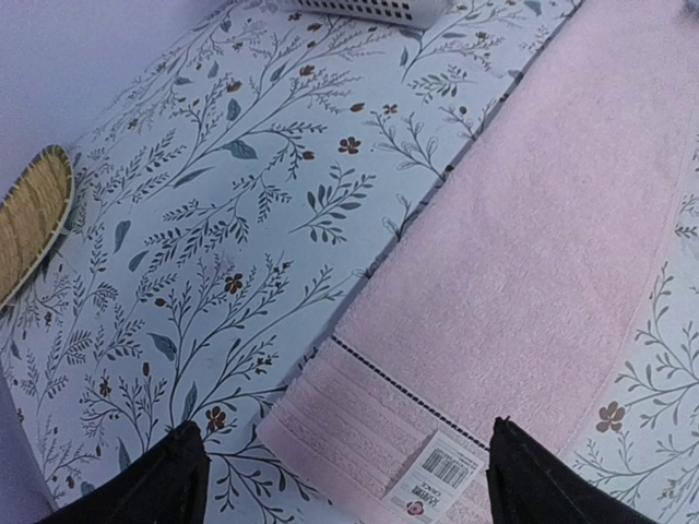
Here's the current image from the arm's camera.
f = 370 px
Sideways direction for the pink towel near (496, 313) to reach alignment with the gripper, in image terms: left.
In the camera's frame, moving the white label near (445, 468) to where the pink towel near (496, 313) is takes 3.1 cm right, 8.0 cm up and 2.4 cm forward.
